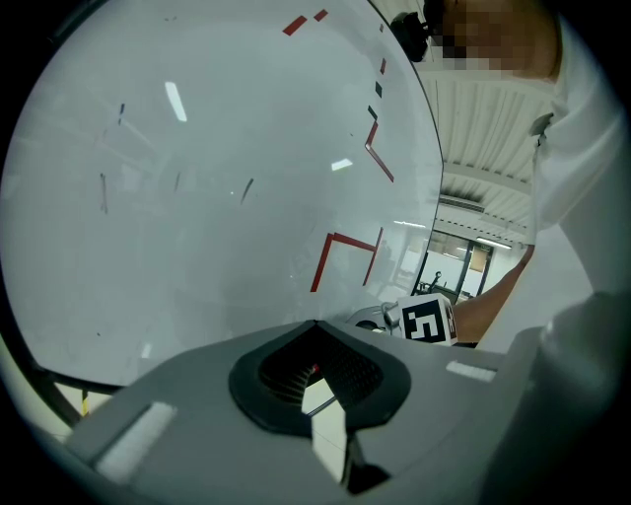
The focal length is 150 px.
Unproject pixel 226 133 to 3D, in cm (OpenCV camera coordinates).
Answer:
(-6.8, -8.8, 8.4)

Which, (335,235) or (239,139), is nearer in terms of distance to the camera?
(239,139)

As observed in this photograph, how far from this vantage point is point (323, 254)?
0.624ft

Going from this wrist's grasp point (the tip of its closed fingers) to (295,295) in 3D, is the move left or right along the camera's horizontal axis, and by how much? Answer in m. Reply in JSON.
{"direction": "left", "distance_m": 0.035}

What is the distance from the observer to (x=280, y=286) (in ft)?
0.516

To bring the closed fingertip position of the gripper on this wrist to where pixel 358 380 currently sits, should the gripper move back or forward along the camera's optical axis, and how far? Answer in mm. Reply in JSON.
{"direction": "back", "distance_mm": 51}

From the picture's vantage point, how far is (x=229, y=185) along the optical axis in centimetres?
9.9

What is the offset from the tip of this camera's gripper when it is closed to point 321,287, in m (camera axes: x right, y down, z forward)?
(-0.002, -0.001, 0.096)

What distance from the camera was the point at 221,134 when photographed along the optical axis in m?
0.082

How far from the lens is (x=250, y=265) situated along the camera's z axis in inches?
5.08

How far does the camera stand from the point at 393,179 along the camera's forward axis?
268 millimetres

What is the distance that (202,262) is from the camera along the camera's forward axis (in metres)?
0.100

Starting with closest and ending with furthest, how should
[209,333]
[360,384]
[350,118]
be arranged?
[360,384]
[209,333]
[350,118]

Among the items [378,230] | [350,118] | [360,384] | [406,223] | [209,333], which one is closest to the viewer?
[360,384]

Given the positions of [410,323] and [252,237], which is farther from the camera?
[410,323]

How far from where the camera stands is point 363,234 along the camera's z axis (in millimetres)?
240

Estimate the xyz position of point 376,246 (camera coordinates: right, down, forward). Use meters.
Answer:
(0.116, -0.009, 0.283)

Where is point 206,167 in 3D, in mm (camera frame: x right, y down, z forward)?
(-79, -60, 84)

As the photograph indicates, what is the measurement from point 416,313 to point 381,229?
168 millimetres

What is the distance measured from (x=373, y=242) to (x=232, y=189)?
0.243 m

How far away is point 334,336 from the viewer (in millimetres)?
83

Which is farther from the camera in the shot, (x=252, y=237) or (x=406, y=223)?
(x=406, y=223)

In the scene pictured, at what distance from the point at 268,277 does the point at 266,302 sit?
2.9 centimetres

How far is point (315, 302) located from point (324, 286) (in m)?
0.026

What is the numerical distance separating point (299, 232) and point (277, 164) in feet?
0.229

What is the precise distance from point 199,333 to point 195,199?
0.389ft

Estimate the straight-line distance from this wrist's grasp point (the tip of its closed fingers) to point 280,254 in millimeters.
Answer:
76
